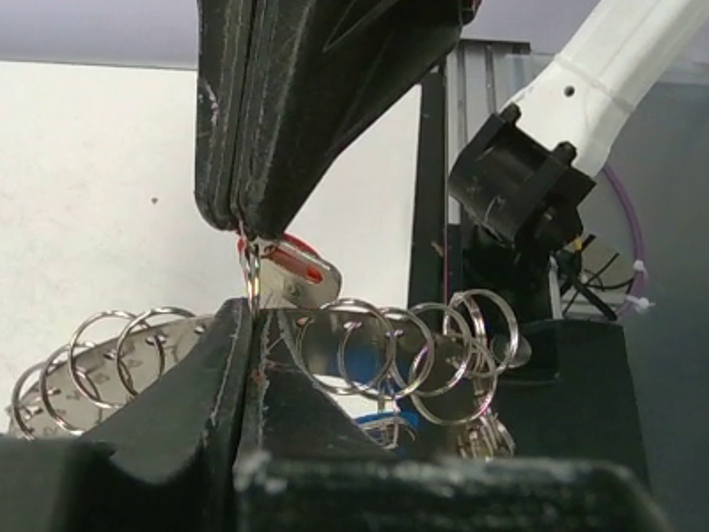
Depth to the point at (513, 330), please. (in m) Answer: Depth: 0.532m.
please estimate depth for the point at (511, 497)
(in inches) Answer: I'd estimate 1.3in.
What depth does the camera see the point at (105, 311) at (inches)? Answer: Roughly 21.7in from the viewpoint.
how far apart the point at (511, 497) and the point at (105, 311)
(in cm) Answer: Estimated: 56.0cm.
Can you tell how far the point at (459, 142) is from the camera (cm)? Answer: Roughly 68.2cm from the viewpoint.
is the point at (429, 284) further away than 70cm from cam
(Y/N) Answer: N
